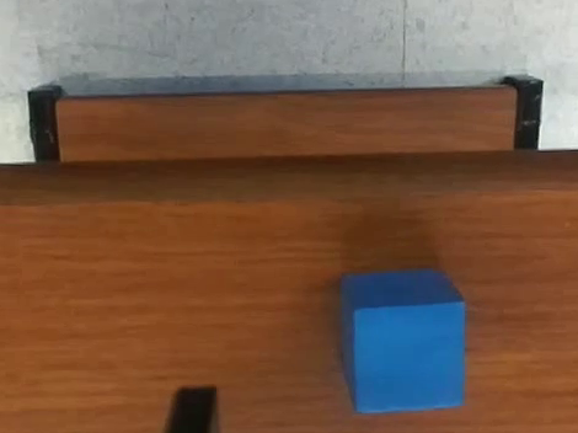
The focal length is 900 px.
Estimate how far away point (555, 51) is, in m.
0.944
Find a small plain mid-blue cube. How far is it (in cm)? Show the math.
Location: (407, 356)
Opposite edges: (402, 269), (408, 410)
Span in pixels = sqrt((408 - 402)**2 + (410 - 269)**2) = 141 px
Physical span ~ 3.8 cm
Distance from the camera = focal length * physical span / span in pixels = 900 * 3.8 / 141 = 24.3 cm
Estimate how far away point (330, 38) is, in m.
0.928
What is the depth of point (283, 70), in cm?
93.8
